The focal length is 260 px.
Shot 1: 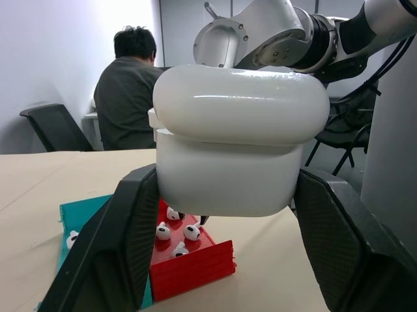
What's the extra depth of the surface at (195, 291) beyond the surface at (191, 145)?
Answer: The gap is 14.9 centimeters.
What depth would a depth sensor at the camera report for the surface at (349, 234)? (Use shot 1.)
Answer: Looks like 6.0 centimeters.
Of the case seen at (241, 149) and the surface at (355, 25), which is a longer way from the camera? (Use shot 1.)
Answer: The surface at (355, 25) is farther.
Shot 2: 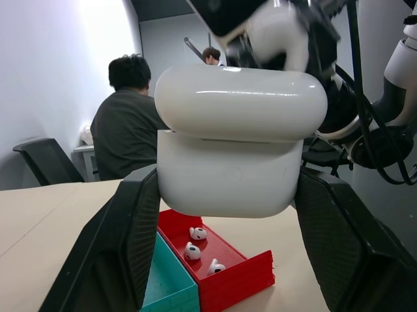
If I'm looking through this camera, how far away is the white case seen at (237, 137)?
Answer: Close to 7.9 centimeters.
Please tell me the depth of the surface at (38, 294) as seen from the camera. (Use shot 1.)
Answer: Roughly 23.0 centimeters from the viewpoint.
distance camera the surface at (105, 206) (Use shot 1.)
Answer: 7.0 centimeters.
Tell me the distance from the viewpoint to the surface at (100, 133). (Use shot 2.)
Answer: 100.5 centimeters from the camera.
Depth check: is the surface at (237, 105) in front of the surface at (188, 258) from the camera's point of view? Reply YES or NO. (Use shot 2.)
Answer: YES
